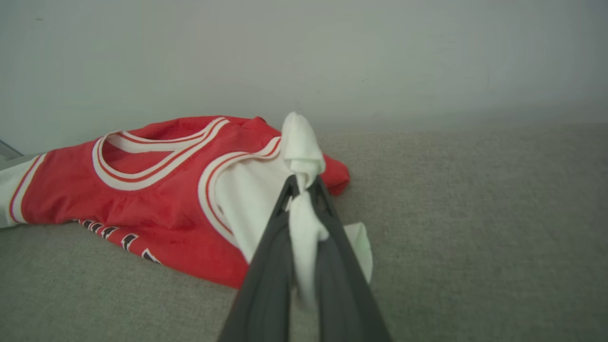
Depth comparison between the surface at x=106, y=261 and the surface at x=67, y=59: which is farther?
surface at x=67, y=59
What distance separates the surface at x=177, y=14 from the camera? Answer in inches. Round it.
11
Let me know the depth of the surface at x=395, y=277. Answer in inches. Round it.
6
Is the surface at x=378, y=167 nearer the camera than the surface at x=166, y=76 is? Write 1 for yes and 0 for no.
1
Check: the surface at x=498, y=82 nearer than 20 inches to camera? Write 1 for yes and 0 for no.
1
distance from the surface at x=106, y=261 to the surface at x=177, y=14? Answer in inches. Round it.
11
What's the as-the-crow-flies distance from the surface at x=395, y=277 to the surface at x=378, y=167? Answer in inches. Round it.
4
